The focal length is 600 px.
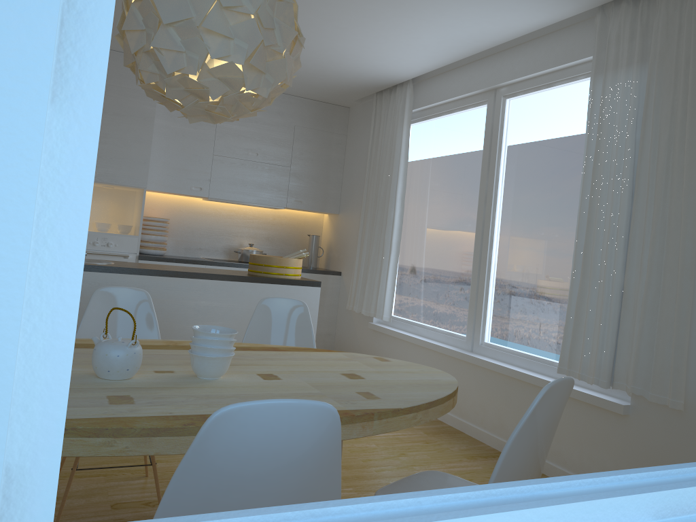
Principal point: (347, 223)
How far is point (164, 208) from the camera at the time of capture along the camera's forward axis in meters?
5.99

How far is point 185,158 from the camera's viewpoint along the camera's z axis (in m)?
5.70

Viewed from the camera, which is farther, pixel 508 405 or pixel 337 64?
pixel 337 64

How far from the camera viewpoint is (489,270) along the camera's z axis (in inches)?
168

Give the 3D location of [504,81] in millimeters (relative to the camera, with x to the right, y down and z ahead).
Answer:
(1100, -996, 4224)

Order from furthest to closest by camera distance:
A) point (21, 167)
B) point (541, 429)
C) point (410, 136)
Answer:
point (410, 136)
point (541, 429)
point (21, 167)

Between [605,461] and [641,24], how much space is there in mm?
2306

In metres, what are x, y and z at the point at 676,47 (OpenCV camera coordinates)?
(1.64, -0.88, 2.99)

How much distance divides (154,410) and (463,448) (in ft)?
9.05

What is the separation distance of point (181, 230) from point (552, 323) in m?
3.80

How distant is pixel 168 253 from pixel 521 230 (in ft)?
11.7

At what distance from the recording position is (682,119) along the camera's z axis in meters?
2.91

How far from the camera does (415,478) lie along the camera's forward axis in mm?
1961

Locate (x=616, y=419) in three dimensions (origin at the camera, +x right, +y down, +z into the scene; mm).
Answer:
(1395, 1020, 3131)

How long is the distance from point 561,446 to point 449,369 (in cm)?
111

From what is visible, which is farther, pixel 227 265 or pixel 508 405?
pixel 227 265

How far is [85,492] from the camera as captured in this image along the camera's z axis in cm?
267

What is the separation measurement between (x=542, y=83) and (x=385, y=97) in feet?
6.35

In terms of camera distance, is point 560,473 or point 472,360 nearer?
point 560,473

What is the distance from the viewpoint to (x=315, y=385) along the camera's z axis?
2017 millimetres

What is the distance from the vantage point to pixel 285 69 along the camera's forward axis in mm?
2037

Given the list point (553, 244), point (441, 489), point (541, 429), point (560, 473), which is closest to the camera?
point (441, 489)

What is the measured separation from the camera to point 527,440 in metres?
1.56
